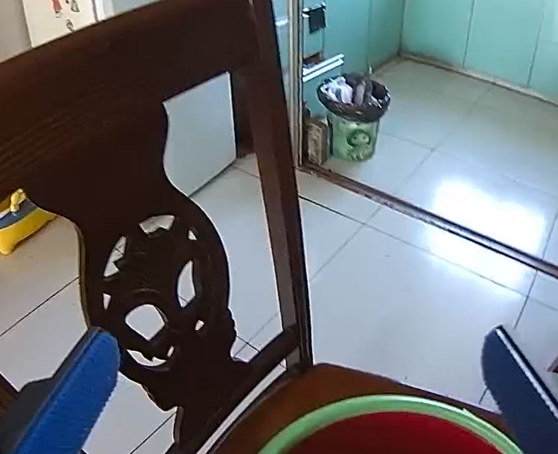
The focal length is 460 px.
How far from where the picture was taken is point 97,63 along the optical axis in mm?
307

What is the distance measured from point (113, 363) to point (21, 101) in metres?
0.236

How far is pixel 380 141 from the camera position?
194.4 cm

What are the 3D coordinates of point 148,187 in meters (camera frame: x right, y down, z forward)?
(-0.110, -0.032, 0.376)

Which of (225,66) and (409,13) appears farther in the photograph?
(409,13)

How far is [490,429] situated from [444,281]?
41.49 inches

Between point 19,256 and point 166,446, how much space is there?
92.0cm

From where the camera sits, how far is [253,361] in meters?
0.594

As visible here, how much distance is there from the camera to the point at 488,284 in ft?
4.279

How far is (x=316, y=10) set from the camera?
1851 mm

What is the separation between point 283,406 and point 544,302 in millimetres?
1018

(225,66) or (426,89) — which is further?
(426,89)

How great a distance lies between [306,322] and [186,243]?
260 millimetres

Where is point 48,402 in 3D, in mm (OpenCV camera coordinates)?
(-47, 36, 80)

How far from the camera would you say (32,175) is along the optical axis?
11.23 inches

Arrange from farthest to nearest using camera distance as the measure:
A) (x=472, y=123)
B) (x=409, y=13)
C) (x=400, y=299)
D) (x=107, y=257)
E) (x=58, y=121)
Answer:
(x=409, y=13), (x=472, y=123), (x=400, y=299), (x=107, y=257), (x=58, y=121)

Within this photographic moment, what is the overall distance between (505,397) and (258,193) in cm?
162.2

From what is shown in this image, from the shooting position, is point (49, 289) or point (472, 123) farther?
point (472, 123)

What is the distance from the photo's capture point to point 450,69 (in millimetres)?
2551

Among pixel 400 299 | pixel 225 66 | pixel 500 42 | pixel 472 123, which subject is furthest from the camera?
pixel 500 42

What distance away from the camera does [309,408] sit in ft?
1.975

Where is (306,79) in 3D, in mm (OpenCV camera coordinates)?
(111, -601, 1808)

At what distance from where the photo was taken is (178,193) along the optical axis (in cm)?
40.4
